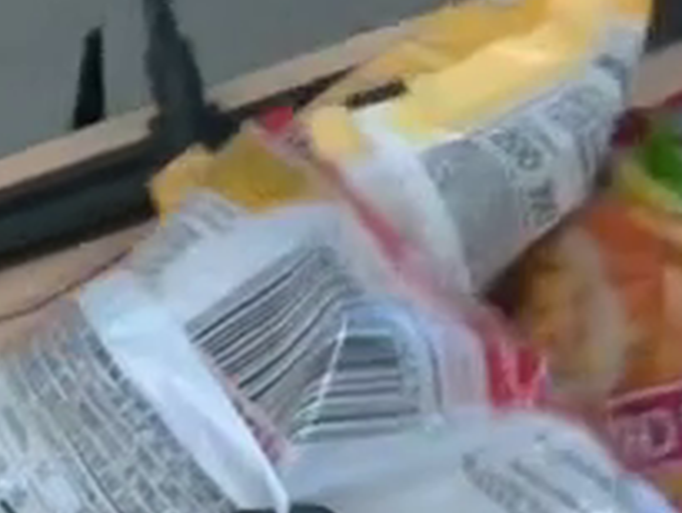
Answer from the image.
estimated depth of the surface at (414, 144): 22.3 cm
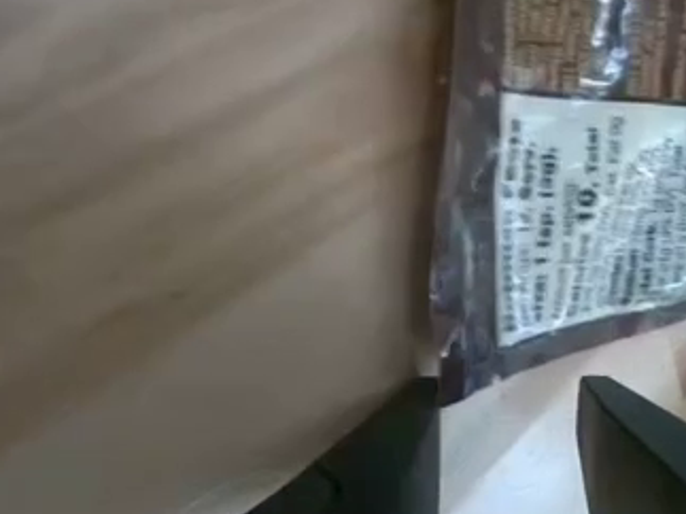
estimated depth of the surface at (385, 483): 6.9 cm
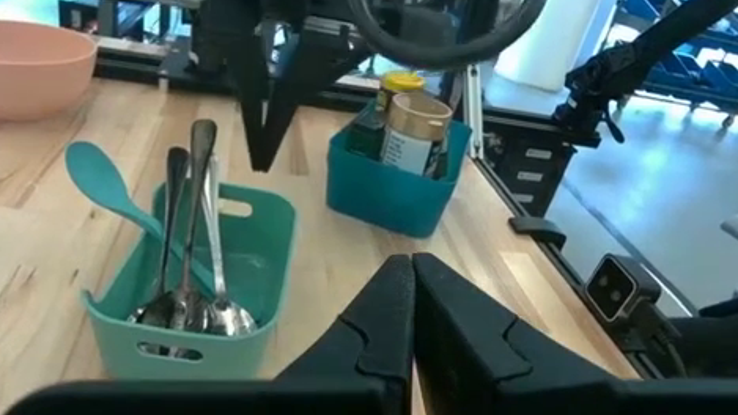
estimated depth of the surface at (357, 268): 43.5 cm
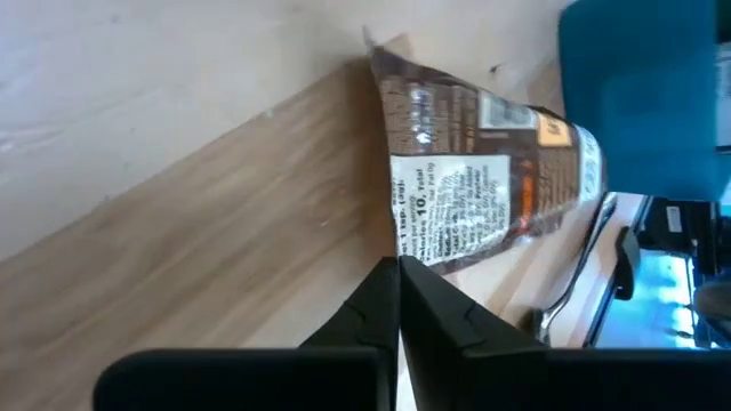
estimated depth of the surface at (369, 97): 11.8 cm
